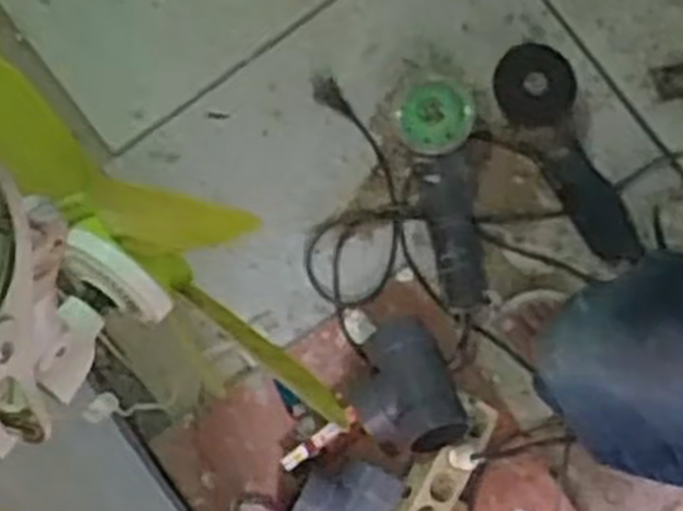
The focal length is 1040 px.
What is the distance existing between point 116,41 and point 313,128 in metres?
0.28

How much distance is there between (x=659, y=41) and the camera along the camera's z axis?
142.5 cm

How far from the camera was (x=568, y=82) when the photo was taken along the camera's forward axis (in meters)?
1.31

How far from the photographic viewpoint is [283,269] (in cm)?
130.6

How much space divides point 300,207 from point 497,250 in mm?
259

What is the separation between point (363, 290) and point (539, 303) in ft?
0.73

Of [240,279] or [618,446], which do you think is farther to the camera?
[240,279]

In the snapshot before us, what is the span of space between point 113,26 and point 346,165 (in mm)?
346

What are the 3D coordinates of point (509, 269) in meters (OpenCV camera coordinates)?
(0.214, 0.019, 1.335)

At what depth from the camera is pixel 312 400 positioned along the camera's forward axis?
592 mm

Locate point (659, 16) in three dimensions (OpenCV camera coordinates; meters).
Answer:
(0.425, -0.319, 1.433)

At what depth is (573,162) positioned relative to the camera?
1.29 m

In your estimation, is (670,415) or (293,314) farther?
(293,314)

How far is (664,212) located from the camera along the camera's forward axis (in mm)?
1404

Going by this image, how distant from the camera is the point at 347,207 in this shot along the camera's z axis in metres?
1.32

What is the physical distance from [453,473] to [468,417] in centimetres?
7.4

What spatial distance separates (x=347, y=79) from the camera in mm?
1331

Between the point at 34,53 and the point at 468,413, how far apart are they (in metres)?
0.70

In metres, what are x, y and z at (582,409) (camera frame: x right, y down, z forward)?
(0.203, 0.130, 0.877)

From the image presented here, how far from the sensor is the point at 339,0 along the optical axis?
4.454 feet
